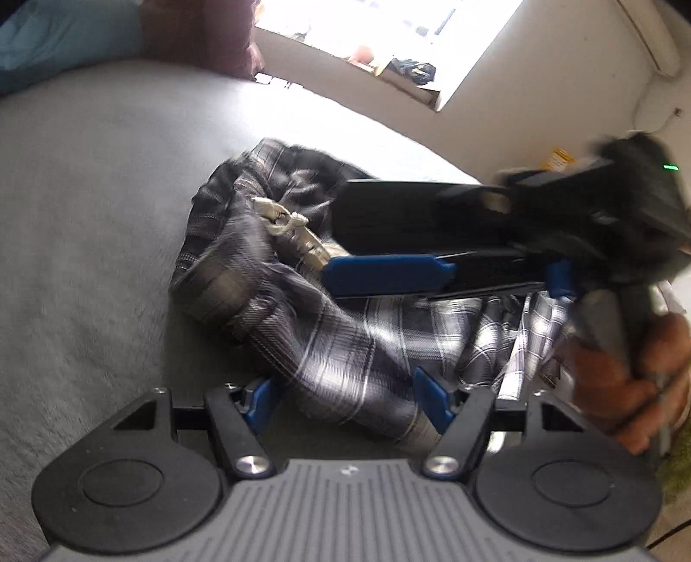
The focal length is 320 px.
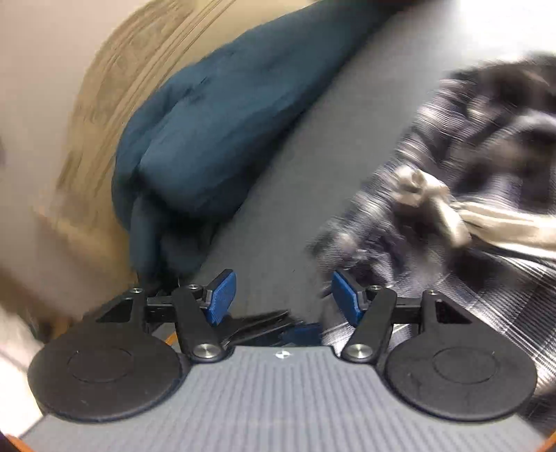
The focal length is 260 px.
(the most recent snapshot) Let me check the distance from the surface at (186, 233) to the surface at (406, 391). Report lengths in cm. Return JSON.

{"answer_cm": 78.9}

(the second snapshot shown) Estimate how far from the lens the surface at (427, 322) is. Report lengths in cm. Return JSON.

{"answer_cm": 7.3}

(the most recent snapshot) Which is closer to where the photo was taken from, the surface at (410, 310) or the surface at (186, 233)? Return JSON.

{"answer": "surface at (410, 310)"}

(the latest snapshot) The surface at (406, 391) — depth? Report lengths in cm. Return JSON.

{"answer_cm": 4.6}

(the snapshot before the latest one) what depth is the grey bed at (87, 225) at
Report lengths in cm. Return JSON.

{"answer_cm": 16.5}

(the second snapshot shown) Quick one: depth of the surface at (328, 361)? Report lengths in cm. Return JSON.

{"answer_cm": 6.0}

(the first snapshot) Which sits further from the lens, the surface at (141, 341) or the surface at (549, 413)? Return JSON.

{"answer": "surface at (141, 341)"}

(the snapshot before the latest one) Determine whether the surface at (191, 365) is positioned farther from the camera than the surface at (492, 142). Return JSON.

{"answer": false}

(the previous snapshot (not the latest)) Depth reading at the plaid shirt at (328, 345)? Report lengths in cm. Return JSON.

{"answer_cm": 15.8}

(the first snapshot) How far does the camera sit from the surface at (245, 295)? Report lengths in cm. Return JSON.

{"answer_cm": 14.7}

